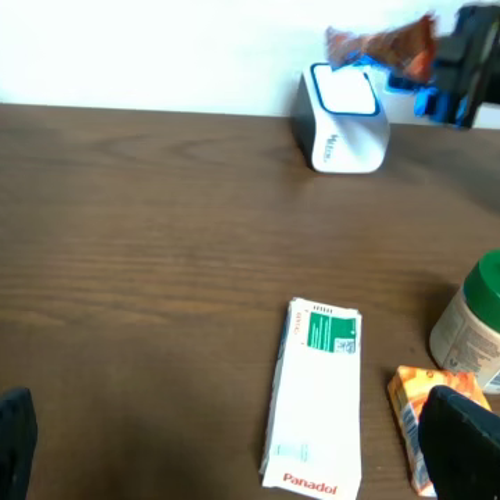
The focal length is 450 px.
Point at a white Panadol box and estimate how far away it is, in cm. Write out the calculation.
Pixel: (313, 442)
Opposite edges: (272, 393), (359, 405)
Size in pixels = sqrt((359 - 272)^2 + (405 - 393)^2) = 88 px
Physical size: about 5.4 cm
Depth = focal length * physical size / size in pixels = 450 * 5.4 / 88 = 27.6 cm
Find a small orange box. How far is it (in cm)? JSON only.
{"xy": [414, 381], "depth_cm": 28.7}
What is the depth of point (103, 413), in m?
0.279
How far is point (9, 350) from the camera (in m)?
0.304
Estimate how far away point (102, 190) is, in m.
0.452
